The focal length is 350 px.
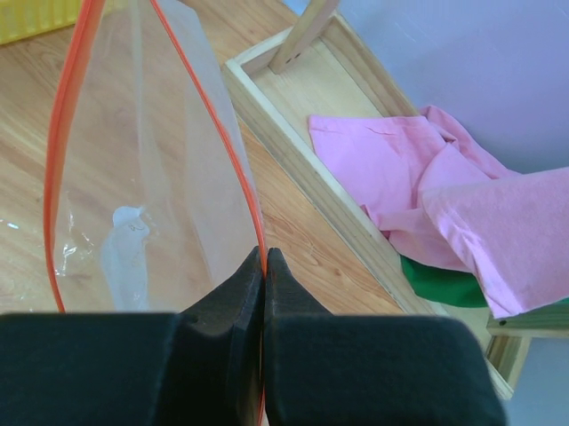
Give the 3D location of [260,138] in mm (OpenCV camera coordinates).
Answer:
(-29, -95, 451)

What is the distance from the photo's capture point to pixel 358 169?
1.667ft

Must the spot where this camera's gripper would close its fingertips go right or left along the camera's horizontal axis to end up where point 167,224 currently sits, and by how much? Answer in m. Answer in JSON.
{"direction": "left", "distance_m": 0.113}

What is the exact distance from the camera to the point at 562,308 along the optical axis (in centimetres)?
46.3

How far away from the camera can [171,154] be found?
0.385 m

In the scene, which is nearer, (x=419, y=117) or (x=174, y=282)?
(x=174, y=282)

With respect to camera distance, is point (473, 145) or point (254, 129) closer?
point (254, 129)

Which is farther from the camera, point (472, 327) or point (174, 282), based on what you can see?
point (472, 327)

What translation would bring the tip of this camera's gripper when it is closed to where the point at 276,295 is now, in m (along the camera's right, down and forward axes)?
(0.005, 0.003, -0.057)

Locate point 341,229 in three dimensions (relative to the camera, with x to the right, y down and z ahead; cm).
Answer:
(7.9, 2.5, 45.8)

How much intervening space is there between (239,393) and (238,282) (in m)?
0.043

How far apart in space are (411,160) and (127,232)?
16.98 inches

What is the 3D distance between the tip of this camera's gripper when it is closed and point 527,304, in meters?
0.218

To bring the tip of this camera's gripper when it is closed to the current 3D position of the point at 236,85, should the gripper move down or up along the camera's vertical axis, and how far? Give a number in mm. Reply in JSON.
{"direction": "up", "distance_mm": 171}

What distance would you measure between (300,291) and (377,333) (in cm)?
6.4

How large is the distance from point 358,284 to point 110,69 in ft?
1.304

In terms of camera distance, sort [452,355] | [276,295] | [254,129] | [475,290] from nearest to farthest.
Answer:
1. [452,355]
2. [276,295]
3. [475,290]
4. [254,129]

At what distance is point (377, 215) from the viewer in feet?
1.481

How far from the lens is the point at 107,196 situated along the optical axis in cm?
34.2

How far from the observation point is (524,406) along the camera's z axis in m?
0.473

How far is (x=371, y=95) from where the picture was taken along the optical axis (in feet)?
1.838

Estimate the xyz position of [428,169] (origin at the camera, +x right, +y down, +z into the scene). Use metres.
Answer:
(0.223, -0.064, 0.526)

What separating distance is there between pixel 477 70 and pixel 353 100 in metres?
0.192

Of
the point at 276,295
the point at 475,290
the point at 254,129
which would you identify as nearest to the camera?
the point at 276,295

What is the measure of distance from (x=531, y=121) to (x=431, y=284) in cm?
36.1

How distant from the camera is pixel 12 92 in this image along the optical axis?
0.344 metres

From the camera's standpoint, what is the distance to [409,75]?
1.913 ft
